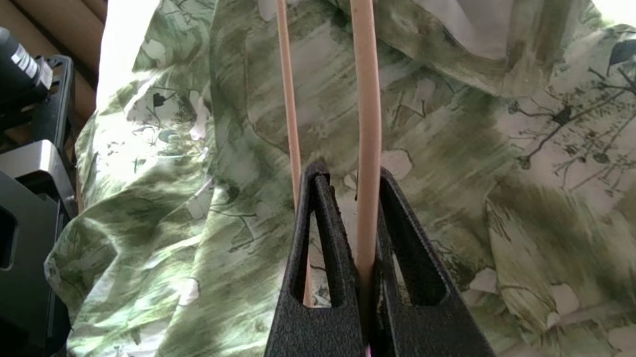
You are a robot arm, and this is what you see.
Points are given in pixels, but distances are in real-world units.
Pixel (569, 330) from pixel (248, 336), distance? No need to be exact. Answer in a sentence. The segment joining pixel (569, 330) and pixel (248, 336) has a length of 20 centimeters.
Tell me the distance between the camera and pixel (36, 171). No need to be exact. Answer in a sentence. The camera is separated from pixel (36, 171) by 51 centimeters.
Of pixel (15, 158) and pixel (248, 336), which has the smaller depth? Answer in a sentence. Of pixel (248, 336) and pixel (15, 158), the one nearer the lens is pixel (248, 336).
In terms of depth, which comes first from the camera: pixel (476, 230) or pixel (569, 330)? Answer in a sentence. Of pixel (476, 230) and pixel (569, 330), the shallower in depth is pixel (569, 330).
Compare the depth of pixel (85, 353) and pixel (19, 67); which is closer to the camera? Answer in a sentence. Of pixel (85, 353) and pixel (19, 67), the one in front from the camera's view is pixel (85, 353).
